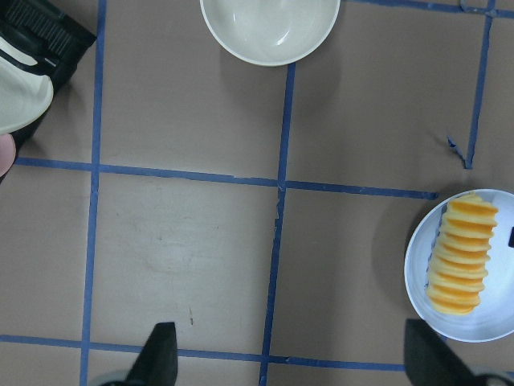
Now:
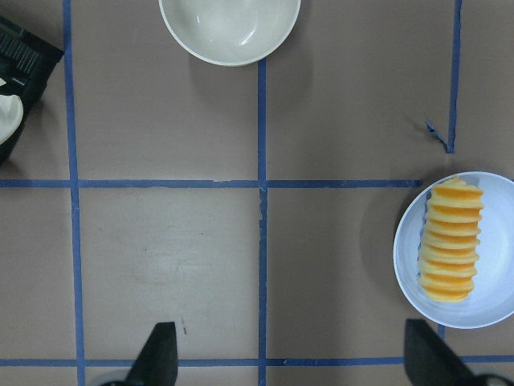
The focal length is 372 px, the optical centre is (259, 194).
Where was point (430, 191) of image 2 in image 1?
[446, 205]
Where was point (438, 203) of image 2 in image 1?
[454, 217]
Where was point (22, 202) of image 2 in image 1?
[42, 181]
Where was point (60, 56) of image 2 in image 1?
[92, 41]
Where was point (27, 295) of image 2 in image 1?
[39, 274]
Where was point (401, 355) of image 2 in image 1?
[401, 362]
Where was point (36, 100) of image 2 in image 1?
[65, 82]
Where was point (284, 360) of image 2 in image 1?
[287, 358]
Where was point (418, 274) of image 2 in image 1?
[426, 285]
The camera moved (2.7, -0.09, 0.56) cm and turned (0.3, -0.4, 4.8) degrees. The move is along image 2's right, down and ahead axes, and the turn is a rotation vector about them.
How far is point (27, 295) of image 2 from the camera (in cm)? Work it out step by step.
Match in image 1: (39, 274)
Lens distortion: small
Without the rotation = (39, 274) rotated by (-0.3, 0.4, -4.8) degrees = (50, 294)
Parallax in x = 50 - 27 = 23 px
Pixels from centre = 50 - 259 = -209 px
Depth = (focal length * move right - pixels from centre * move ahead) / parallax = (372 * 2.7 - (-209) * 0.56) / 23 = (1004.4 - (-117.04)) / 23 = 1121.44 / 23 = 48.8 cm
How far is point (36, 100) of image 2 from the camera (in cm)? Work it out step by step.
Match in image 1: (65, 82)
Lens distortion: small
Without the rotation = (65, 82) rotated by (-0.3, 0.4, -4.8) degrees = (60, 101)
Parallax in x = 60 - 36 = 24 px
Pixels from centre = 60 - 259 = -199 px
Depth = (focal length * move right - pixels from centre * move ahead) / parallax = (372 * 2.7 - (-199) * 0.56) / 24 = (1004.4 - (-111.44)) / 24 = 1115.84 / 24 = 46.5 cm
